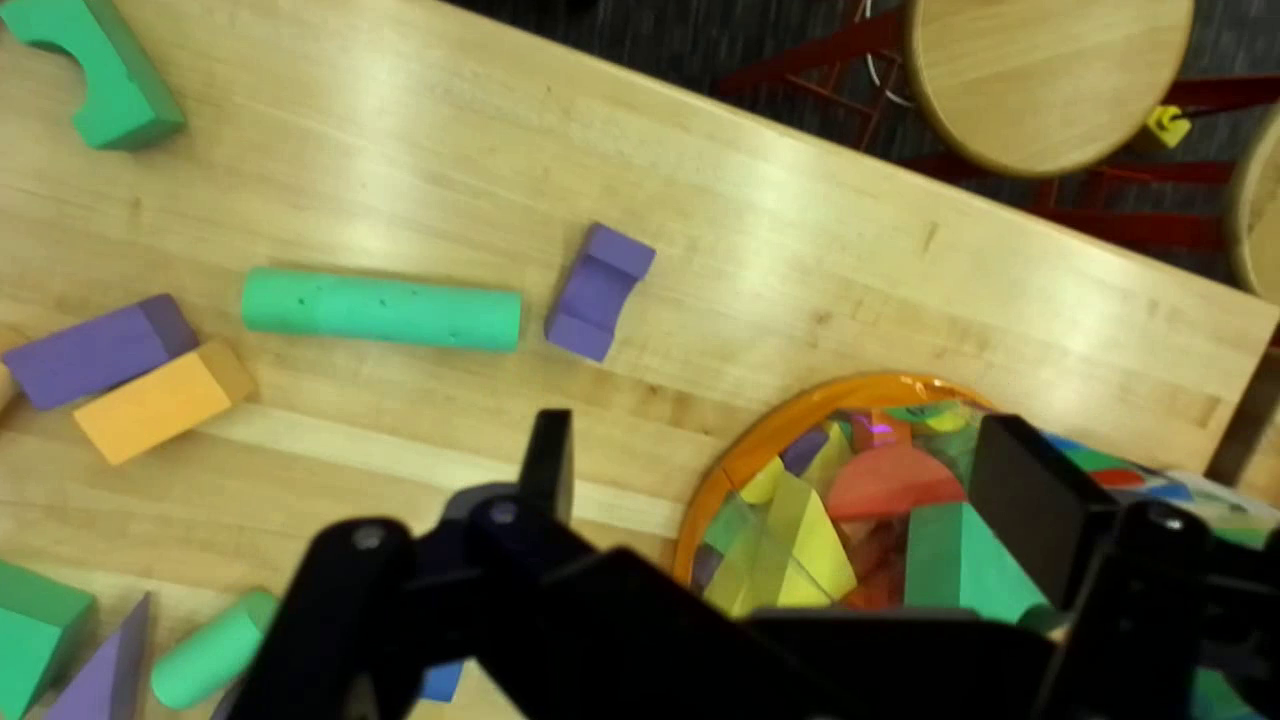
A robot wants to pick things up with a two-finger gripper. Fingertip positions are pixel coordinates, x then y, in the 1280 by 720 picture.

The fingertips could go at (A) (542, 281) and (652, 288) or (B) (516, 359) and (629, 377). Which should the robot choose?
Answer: A

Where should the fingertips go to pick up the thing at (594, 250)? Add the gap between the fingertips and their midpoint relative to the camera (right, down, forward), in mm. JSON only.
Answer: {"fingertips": [[551, 268], [635, 308]], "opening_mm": 58, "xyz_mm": [-30, -46, 457]}

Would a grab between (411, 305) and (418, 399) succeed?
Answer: No

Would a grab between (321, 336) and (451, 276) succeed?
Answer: No

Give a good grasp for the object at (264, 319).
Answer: [[388, 353], [392, 259]]

